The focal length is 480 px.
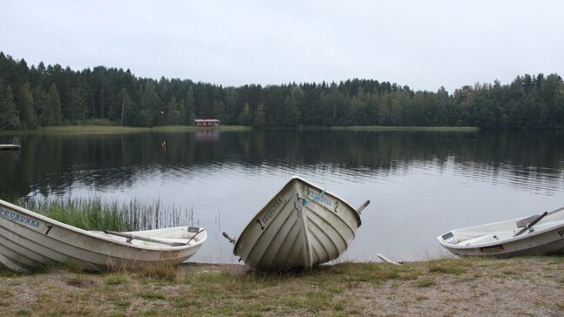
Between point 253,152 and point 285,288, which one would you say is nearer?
point 285,288

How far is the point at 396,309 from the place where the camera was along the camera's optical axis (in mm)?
6954

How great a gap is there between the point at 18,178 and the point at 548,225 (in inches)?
1300

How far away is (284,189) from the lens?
8821mm

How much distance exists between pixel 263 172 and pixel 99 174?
13.2 m

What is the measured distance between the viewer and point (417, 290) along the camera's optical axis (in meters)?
8.09

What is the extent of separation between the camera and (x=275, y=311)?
22.8 ft

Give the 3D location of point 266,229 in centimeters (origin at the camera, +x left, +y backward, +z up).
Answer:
(31, -935, -139)

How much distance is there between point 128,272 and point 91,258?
971 millimetres

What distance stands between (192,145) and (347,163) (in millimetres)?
31640

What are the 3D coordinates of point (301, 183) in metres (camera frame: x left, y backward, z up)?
(-0.35, -8.79, -0.46)

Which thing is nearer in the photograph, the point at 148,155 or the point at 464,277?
the point at 464,277

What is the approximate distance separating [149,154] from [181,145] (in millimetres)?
15542

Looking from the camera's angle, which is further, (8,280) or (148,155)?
(148,155)

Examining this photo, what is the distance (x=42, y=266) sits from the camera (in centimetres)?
1016

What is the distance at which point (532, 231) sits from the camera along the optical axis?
12.0 metres

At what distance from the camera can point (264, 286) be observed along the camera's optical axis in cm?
886

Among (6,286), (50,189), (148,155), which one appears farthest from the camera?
(148,155)

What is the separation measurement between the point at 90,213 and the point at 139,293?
10.6m

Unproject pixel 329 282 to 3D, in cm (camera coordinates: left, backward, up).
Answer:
(-90, -892, -232)

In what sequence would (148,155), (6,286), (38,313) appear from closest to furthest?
(38,313) < (6,286) < (148,155)

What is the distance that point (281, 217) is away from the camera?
29.9 ft

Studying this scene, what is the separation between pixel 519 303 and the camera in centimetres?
707
